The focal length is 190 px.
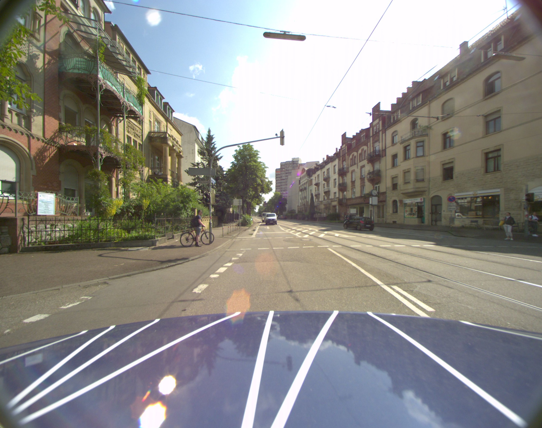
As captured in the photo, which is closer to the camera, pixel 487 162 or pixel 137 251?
pixel 137 251

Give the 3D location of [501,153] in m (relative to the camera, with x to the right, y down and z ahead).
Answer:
(19.76, -5.39, 16.40)

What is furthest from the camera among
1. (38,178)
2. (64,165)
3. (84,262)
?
(64,165)

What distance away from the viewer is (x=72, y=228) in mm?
8905

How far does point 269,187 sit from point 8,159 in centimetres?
4470

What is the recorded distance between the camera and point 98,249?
8036mm

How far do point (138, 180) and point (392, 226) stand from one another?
92.1 feet

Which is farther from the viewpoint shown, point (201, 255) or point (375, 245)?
point (375, 245)

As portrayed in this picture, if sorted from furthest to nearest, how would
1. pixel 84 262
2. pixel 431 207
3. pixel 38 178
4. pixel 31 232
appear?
pixel 431 207, pixel 38 178, pixel 31 232, pixel 84 262

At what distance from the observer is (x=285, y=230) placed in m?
19.9

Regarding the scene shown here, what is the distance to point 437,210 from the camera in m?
22.4

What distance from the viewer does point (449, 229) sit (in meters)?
18.5

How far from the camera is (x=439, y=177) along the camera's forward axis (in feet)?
71.6

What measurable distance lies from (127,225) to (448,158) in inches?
1182

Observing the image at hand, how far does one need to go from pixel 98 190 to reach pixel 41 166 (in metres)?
2.41

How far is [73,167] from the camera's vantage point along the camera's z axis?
449 inches

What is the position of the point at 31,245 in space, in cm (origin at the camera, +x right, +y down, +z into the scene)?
(-929, 113, 735)

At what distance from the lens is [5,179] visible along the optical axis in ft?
27.0

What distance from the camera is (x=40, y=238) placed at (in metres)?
7.62

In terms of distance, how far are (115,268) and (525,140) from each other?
2755 cm

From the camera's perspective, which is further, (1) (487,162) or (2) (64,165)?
(1) (487,162)

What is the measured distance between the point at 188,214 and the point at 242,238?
4.57 m

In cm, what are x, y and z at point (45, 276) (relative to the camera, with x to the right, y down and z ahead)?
(-617, 165, 519)
